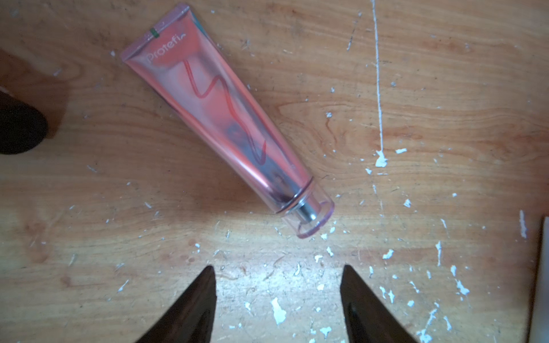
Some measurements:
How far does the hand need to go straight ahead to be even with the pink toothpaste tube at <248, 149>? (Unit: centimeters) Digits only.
5.1
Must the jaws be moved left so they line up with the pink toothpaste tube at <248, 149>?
Yep
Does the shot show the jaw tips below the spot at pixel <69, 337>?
Nope
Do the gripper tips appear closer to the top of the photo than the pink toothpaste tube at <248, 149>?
Nope
